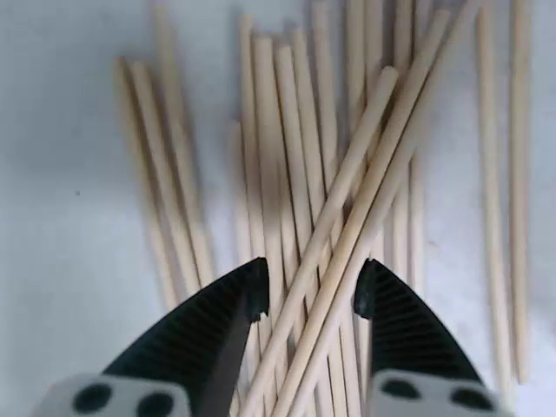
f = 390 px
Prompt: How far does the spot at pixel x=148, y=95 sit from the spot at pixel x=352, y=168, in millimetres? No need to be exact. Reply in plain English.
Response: I get 74 mm.

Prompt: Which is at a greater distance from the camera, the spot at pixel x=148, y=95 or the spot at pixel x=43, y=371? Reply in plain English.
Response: The spot at pixel x=43, y=371, by depth.

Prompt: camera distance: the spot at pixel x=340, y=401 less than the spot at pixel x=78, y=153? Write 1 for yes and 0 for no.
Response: 0

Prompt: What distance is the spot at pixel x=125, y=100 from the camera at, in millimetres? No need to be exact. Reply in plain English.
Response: Roughly 130 mm from the viewpoint.

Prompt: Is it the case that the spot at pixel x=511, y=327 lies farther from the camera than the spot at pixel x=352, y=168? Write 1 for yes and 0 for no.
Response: 1

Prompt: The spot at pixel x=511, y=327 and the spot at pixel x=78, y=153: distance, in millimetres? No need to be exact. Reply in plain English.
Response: About 188 mm, straight-line.

